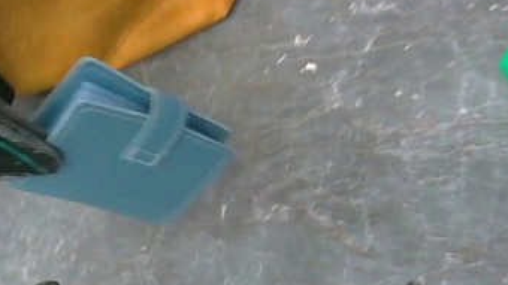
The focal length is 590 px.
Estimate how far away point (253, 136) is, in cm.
39.4
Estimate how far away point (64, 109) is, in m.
0.274
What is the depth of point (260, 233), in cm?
37.0
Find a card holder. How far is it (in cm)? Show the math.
Pixel: (141, 154)
Edges: (34, 117), (218, 174)
Apparent size = sqrt((218 - 34)**2 + (174 - 117)**2) = 193 px
Physical size ~ 10.6 cm
Distance = focal length * physical size / apparent size = 590 * 10.6 / 193 = 32.4 cm
